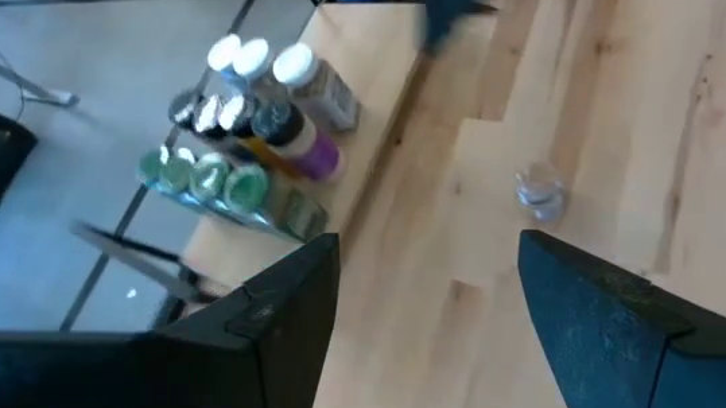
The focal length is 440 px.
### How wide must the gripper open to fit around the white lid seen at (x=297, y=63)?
4.3 cm

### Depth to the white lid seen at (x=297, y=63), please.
42.3 cm

